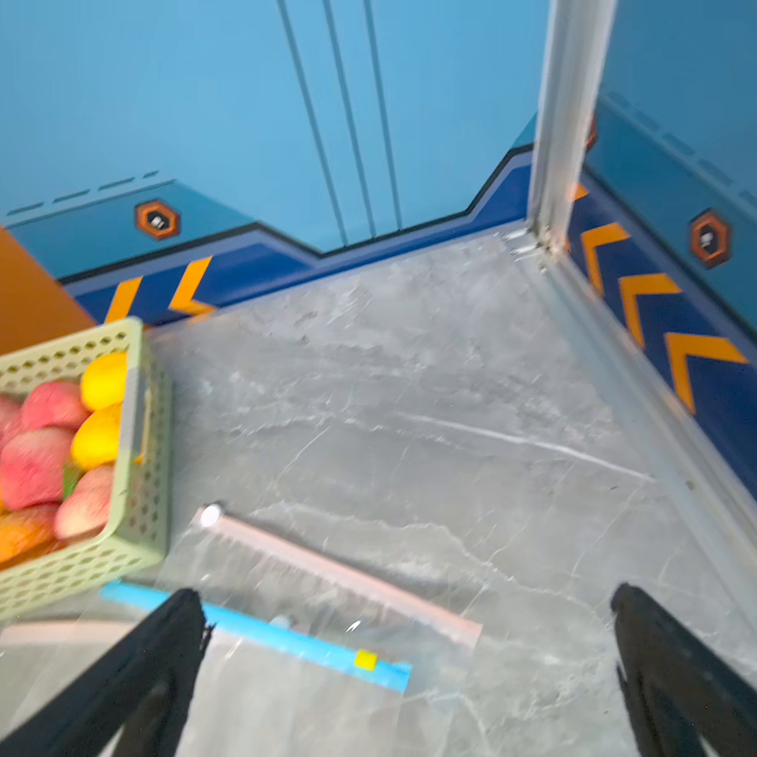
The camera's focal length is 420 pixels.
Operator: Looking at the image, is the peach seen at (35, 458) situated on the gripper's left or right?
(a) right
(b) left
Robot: b
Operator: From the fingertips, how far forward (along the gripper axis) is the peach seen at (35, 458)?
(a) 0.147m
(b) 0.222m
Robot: b
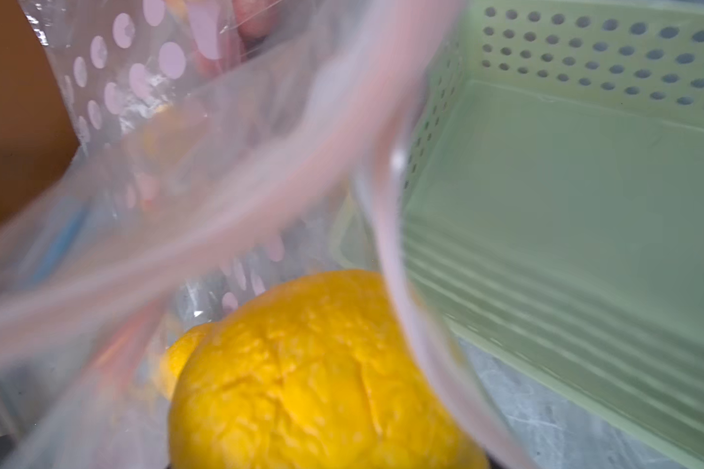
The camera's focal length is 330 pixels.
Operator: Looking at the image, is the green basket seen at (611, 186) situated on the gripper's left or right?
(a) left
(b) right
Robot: b
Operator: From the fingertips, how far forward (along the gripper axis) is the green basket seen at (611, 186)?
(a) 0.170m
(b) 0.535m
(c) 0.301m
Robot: a
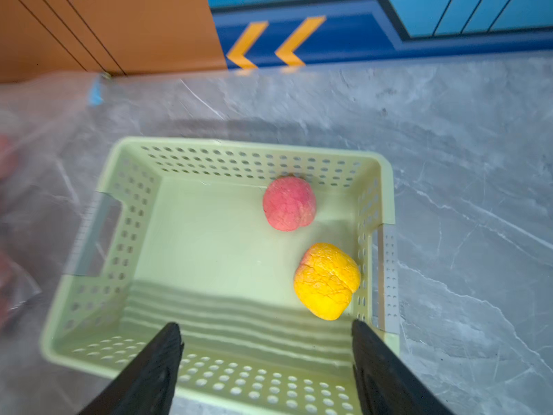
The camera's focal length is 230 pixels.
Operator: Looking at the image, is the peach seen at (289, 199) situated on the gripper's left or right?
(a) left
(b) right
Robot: b
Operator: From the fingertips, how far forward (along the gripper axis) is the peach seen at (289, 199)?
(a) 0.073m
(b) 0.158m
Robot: b
